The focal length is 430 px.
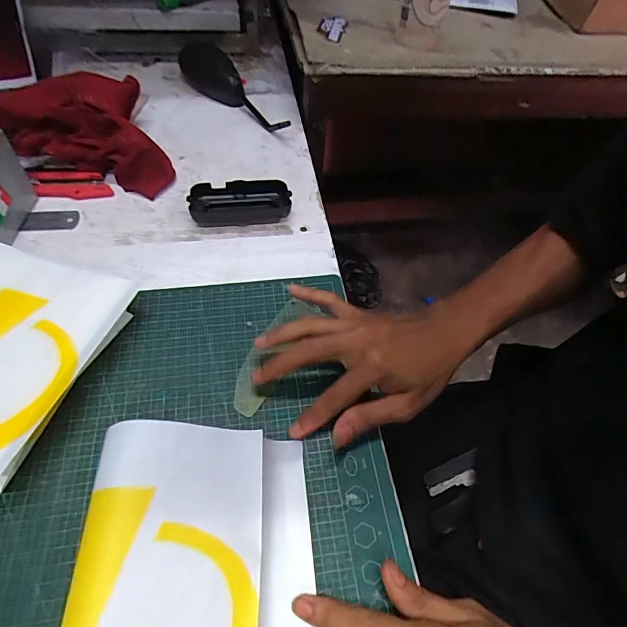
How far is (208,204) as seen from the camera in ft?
1.652

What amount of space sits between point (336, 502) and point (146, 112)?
628mm

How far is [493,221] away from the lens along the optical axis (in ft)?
5.176

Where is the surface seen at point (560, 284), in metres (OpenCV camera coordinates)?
(0.224, -0.026, 0.387)

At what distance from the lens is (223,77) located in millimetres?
679

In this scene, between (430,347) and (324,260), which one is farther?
(324,260)

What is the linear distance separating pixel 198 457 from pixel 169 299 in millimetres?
196

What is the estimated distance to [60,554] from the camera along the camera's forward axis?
284 millimetres

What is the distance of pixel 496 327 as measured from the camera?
13.91 inches

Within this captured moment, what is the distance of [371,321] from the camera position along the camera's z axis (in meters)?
0.352

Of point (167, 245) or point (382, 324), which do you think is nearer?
point (382, 324)

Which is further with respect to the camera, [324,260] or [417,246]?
[417,246]

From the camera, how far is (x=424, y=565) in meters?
0.399

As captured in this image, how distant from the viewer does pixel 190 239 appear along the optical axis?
1.574 ft

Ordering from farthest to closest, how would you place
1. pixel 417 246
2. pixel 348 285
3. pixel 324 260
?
pixel 417 246, pixel 348 285, pixel 324 260

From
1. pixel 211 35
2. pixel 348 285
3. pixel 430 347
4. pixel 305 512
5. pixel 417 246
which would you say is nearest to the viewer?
pixel 305 512

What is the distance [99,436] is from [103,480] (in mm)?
96

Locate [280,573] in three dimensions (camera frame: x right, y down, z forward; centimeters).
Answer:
(-2.2, 17.5, 28.6)

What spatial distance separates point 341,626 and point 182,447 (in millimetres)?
144

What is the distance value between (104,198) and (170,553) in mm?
428

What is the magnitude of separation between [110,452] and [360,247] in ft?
4.555

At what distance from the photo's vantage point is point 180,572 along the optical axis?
238 mm

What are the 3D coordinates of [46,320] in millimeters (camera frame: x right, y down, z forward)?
(-224, 6, 357)
